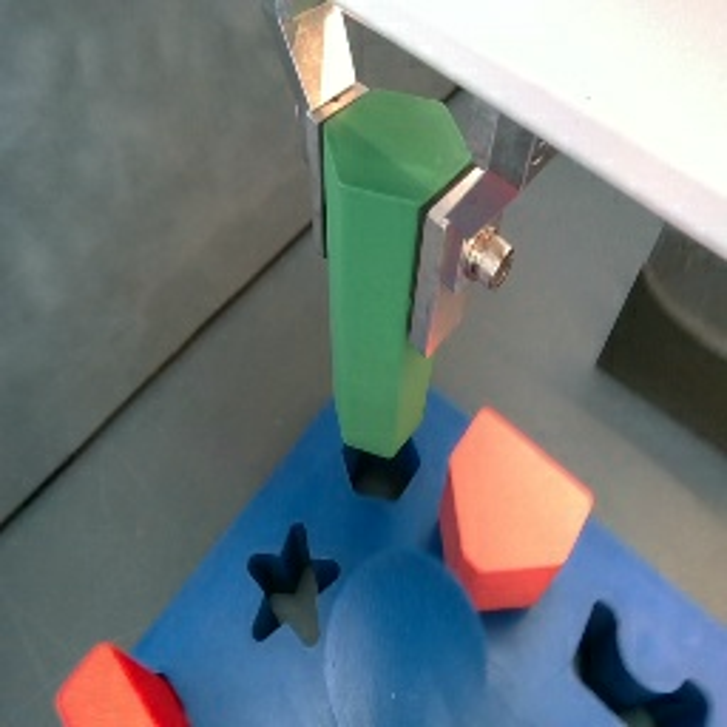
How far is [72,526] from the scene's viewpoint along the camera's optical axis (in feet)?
0.95

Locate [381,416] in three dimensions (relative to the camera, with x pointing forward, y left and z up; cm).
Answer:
(17.6, -1.1, -1.5)

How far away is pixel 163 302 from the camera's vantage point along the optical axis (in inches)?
13.44

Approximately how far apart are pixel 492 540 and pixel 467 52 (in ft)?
0.45

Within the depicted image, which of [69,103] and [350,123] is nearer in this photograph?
[350,123]

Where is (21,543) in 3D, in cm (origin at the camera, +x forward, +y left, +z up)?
(28.5, 21.6, -8.6)

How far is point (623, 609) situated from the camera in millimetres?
205

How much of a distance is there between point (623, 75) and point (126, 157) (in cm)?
34.5

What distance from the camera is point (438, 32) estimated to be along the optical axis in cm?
7.4

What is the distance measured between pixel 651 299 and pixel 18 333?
411mm

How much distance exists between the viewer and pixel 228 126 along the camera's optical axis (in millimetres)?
369

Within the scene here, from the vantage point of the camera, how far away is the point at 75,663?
0.25 metres

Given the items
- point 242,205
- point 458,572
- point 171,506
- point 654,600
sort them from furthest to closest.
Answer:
1. point 242,205
2. point 171,506
3. point 654,600
4. point 458,572

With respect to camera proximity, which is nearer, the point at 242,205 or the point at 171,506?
the point at 171,506

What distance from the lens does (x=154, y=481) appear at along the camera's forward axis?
0.30 meters

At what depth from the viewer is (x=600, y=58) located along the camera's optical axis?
6.8cm

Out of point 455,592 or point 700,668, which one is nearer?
point 455,592

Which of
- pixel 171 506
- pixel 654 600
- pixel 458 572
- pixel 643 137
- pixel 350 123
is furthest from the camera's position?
pixel 171 506

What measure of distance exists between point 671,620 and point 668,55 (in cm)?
20.9

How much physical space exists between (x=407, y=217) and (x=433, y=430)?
15.2 centimetres

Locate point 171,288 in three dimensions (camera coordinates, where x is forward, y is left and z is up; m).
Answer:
(0.345, 0.142, 0.046)

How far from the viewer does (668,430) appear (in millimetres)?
304

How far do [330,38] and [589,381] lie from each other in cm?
27.7
